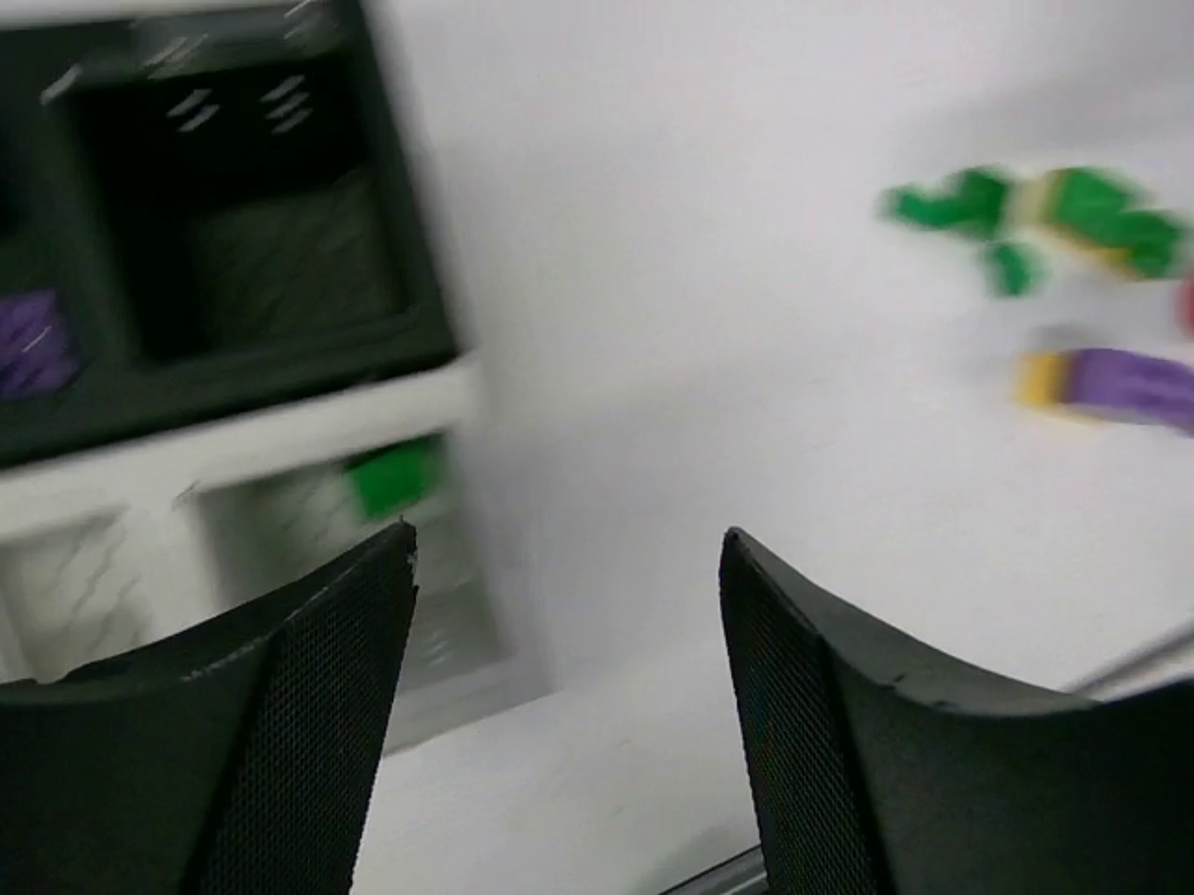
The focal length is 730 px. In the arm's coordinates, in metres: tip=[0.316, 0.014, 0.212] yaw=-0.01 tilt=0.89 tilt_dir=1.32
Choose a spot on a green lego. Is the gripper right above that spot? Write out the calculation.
Green lego: pixel (1010, 261)
Where the gripper would land: (507, 502)
Gap right in the image ≈ 0.310 m
Gap up in the image ≈ 0.122 m
Image right, in the arm's axes = (cos(yaw), sin(yaw)) = (cos(-0.01), sin(-0.01)) = (1.000, -0.010)
Image up, in the arm's axes = (-sin(yaw), cos(yaw)) = (0.010, 1.000)
Move = gap right * image right + gap up * image up = 0.310 * (1.000, -0.010) + 0.122 * (0.010, 1.000) = (0.311, 0.119) m
Target = tip + move = (0.316, 0.014) + (0.311, 0.119) = (0.627, 0.133) m
Length of the move = sqrt(0.311^2 + 0.119^2) = 0.333 m
Lined up (within 0.02 m)? 0.333 >= 0.02, so no
